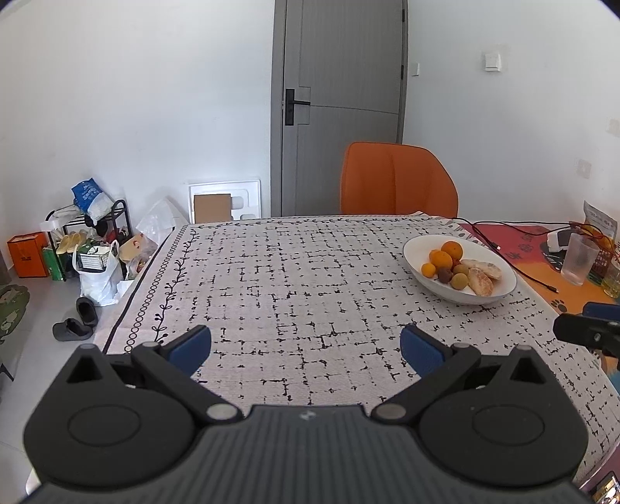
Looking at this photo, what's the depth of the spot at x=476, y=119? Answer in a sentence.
It's roughly 1080 millimetres from the lens.

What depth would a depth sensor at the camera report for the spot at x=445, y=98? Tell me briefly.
Maybe 1265 millimetres.

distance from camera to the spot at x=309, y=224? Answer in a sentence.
That's 637 millimetres.

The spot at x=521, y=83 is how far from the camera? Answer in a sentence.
It's 749 millimetres away.

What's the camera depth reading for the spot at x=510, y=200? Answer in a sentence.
It's about 971 millimetres away.

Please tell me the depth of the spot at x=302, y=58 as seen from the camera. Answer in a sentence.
Its depth is about 1457 millimetres.

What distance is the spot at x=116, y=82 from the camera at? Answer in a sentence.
I'd say 1277 millimetres.

